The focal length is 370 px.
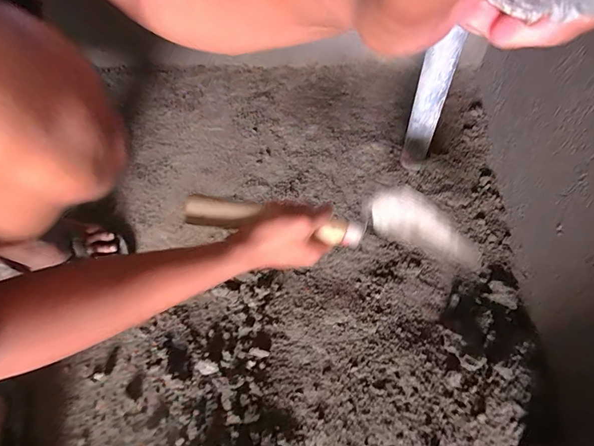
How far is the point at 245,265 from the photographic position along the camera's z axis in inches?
15.69

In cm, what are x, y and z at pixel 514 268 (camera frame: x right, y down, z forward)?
(33.9, 7.1, 54.8)

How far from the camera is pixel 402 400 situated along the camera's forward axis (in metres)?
0.497

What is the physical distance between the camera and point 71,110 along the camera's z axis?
244 millimetres

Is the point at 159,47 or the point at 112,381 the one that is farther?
the point at 159,47

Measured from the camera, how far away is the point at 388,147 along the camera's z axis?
68.8 centimetres

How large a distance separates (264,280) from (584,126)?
466mm

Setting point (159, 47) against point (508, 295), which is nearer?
point (508, 295)

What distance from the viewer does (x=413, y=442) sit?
0.474m

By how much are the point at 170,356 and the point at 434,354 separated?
0.380m

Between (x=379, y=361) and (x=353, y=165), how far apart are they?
1.123 ft

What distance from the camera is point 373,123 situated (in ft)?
2.366

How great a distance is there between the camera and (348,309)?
1.839 ft

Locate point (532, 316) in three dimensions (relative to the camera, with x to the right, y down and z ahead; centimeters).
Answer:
(33.1, 13.1, 49.4)

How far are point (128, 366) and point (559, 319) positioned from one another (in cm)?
59.2

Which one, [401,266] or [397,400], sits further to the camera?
[401,266]

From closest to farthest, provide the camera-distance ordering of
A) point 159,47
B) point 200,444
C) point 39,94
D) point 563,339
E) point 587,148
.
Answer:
1. point 39,94
2. point 587,148
3. point 563,339
4. point 200,444
5. point 159,47

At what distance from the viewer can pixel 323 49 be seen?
796 millimetres

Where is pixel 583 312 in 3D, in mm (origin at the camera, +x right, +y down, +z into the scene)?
(327, 102, 395)

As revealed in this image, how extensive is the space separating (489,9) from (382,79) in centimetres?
66.6

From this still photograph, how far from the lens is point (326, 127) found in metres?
0.727

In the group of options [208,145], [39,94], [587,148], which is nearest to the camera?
[39,94]

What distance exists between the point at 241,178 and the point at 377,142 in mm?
262
